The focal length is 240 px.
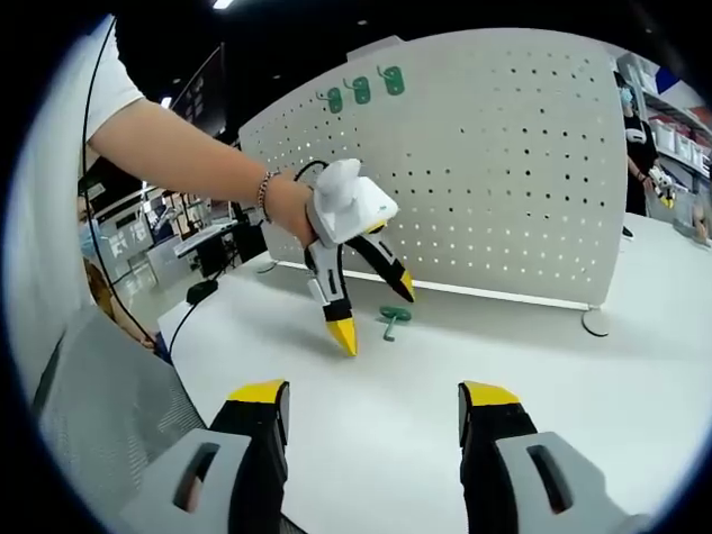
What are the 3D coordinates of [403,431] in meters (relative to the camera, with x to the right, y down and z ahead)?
(0.039, 0.143, 0.169)

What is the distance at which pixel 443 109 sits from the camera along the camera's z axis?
0.23 m

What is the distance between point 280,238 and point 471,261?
1.405 ft

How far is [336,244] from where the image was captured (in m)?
0.24

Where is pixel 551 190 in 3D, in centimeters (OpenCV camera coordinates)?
(22.6, -9.2, 19.8)

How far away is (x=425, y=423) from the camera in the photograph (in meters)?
0.17

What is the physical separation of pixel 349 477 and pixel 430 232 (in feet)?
1.02

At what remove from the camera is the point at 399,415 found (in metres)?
0.18

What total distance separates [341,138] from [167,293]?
3.77 m

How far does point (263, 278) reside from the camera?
54.6cm

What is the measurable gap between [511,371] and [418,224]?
23.1 cm

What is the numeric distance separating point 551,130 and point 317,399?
1.294 feet

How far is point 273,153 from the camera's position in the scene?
43.6 cm

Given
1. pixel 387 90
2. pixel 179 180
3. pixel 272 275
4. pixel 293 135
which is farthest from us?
pixel 272 275

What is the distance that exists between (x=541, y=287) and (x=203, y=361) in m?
0.51

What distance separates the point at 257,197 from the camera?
0.26 m

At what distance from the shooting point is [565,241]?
20.9 centimetres

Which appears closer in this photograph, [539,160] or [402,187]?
[539,160]

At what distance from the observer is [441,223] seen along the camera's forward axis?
0.31 m

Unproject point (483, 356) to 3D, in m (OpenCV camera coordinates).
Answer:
(0.138, 0.098, 0.220)

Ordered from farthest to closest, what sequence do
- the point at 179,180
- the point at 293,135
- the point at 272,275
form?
the point at 272,275
the point at 293,135
the point at 179,180

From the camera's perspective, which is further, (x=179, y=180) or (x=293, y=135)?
(x=293, y=135)
